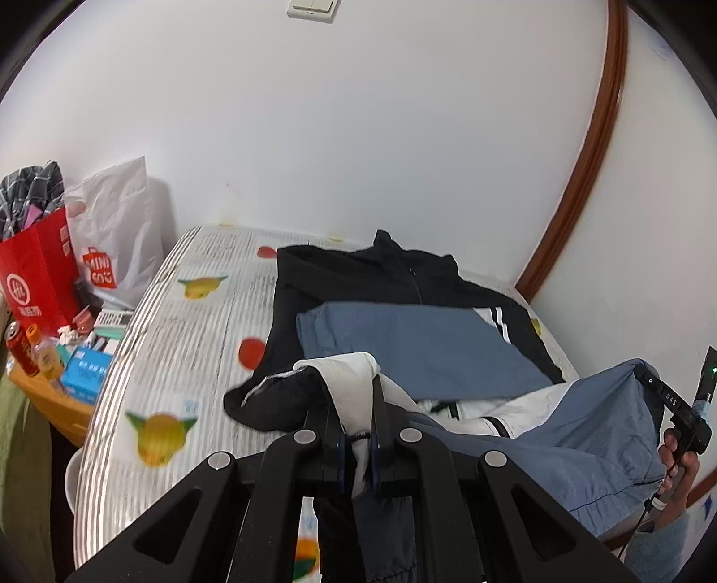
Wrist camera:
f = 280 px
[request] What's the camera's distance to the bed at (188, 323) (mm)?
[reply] 321 mm
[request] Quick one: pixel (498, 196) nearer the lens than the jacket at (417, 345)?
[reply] No
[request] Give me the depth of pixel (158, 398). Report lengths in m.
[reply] 0.233 m
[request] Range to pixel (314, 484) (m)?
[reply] 0.066 m
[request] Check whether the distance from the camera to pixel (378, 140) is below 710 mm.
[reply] Yes
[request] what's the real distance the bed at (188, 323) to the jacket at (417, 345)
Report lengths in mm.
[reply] 318 mm
